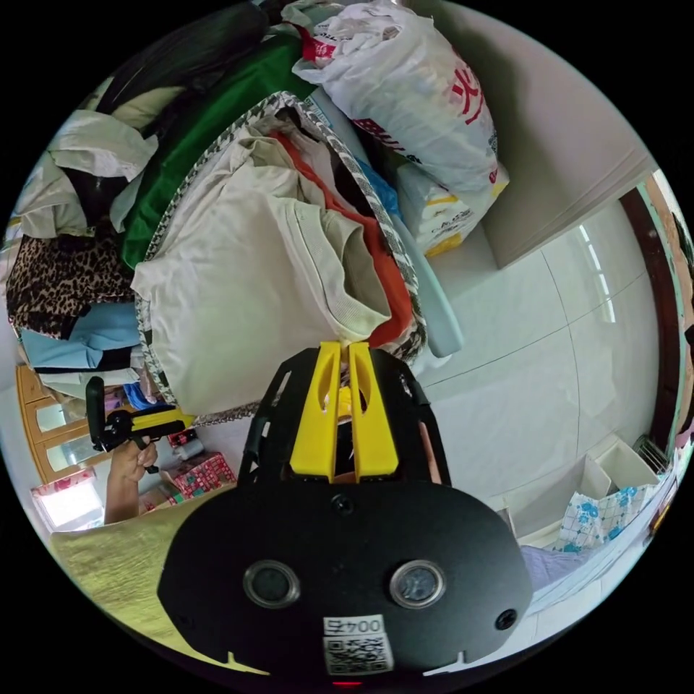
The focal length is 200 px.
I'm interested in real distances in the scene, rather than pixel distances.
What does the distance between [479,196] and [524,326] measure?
1.01 m

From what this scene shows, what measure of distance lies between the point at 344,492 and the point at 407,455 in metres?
0.03

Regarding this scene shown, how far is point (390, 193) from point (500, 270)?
3.481ft

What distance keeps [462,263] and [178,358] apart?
1.45 meters

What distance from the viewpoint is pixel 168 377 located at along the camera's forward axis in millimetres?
345

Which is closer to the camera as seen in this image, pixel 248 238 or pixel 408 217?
pixel 248 238

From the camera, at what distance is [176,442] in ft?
7.20

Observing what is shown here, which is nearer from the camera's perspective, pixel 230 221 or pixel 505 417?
pixel 230 221

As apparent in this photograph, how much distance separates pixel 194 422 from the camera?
14.85 inches

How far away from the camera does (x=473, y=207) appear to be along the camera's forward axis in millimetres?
545

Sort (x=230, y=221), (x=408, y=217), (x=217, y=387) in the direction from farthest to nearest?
1. (x=408, y=217)
2. (x=217, y=387)
3. (x=230, y=221)

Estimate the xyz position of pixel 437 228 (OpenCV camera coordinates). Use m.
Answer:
(0.363, -0.509, 0.693)

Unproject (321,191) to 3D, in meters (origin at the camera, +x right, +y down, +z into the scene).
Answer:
(-0.034, -0.198, 0.200)

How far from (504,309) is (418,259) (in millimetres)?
1084

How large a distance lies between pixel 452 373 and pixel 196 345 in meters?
1.42

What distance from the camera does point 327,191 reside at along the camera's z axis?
198 mm

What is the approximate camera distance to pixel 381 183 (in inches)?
15.61

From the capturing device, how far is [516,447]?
1.22m

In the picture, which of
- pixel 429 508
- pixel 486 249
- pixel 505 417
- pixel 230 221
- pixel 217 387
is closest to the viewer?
pixel 429 508

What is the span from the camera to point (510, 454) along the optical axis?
4.127ft

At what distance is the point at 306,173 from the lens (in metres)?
0.20

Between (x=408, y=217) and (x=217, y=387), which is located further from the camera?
(x=408, y=217)

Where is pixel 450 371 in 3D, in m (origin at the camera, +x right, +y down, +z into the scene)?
(0.704, 0.129, 1.299)
